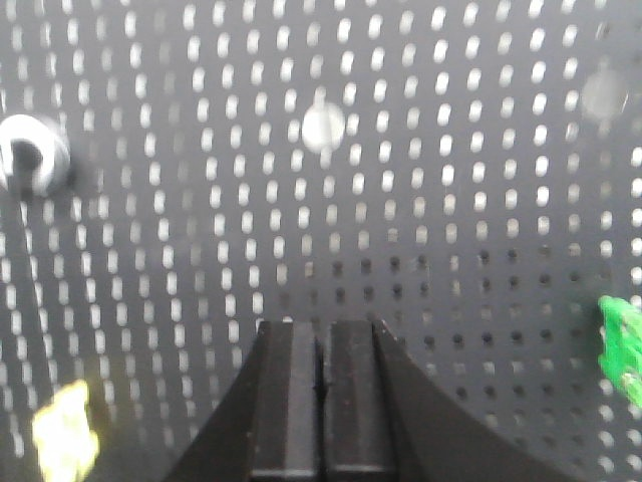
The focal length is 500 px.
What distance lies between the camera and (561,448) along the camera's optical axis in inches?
11.05

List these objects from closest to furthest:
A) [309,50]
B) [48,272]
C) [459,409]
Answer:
[459,409] < [309,50] < [48,272]

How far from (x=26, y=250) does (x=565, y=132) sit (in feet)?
0.987

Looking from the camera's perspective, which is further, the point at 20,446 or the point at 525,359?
the point at 20,446

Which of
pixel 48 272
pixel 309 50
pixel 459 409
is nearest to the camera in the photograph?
pixel 459 409

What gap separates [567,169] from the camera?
0.857 feet

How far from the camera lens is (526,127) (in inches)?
10.22

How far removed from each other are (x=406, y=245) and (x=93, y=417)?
209mm

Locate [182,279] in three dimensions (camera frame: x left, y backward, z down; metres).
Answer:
(0.078, -0.282, 0.031)

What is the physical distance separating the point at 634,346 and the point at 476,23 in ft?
0.580

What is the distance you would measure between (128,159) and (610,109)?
0.255 m

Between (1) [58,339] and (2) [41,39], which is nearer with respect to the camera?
(2) [41,39]

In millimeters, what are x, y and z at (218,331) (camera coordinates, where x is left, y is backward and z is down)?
(58, -284, 61)

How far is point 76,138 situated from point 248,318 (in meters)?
0.137

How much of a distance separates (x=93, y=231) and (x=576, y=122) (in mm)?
266

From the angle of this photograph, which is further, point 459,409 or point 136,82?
point 136,82

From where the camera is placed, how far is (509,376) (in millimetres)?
277

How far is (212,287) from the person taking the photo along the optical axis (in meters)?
0.282

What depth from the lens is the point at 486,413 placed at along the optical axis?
0.917 feet

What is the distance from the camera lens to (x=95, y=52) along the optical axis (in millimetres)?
267

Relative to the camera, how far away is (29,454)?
0.302m

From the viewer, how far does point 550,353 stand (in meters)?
0.274

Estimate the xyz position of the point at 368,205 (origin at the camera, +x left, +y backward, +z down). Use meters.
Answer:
(-0.026, -0.269, -0.011)
